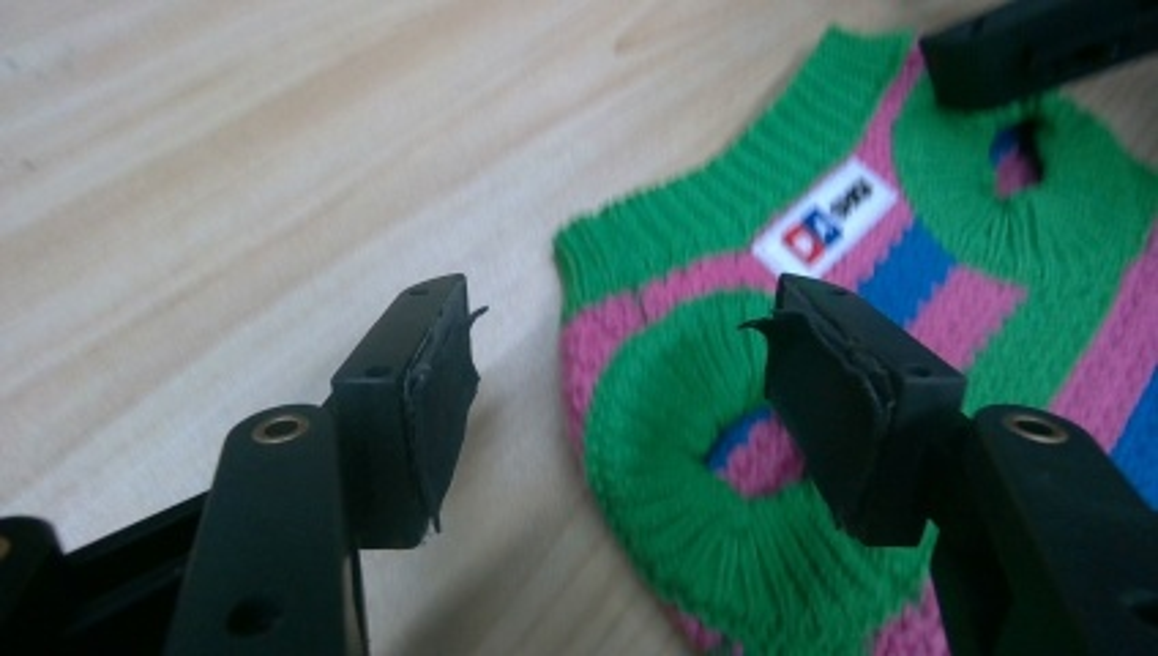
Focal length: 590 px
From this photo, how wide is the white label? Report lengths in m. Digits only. 0.015
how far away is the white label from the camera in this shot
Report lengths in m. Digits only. 0.129
